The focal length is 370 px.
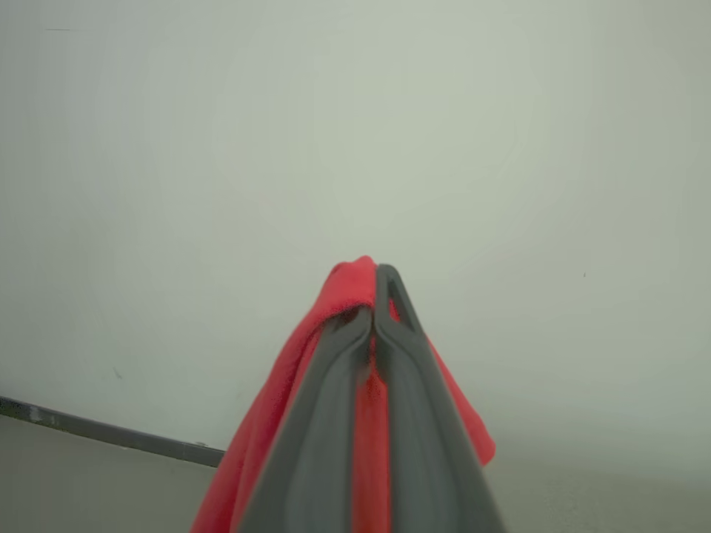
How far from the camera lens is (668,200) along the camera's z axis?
57.0cm

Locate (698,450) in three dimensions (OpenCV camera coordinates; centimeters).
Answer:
(67.7, 36.3, 69.3)

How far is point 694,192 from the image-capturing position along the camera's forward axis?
563 millimetres

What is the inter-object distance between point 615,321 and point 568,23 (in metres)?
0.490

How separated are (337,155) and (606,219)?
1.477 feet

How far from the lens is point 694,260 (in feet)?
1.945

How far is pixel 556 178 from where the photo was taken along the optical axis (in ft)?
1.893

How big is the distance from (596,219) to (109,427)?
1.047 meters

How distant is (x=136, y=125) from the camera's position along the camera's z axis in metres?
0.613

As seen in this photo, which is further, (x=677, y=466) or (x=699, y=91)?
(x=677, y=466)

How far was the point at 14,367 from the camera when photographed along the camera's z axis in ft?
2.498

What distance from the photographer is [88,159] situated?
0.640 m

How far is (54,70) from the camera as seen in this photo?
1.954ft

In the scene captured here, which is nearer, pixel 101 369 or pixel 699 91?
pixel 699 91

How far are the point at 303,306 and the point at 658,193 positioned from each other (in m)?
0.621

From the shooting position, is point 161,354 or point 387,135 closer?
point 387,135

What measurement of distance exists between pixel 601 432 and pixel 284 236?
713 millimetres

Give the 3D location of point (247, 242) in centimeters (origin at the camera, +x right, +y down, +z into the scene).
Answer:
(-19.4, -4.4, 66.0)

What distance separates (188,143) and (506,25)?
0.535 meters

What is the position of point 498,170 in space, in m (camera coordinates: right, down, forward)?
(0.230, -0.155, 0.586)

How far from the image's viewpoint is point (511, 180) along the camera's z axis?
0.588 m
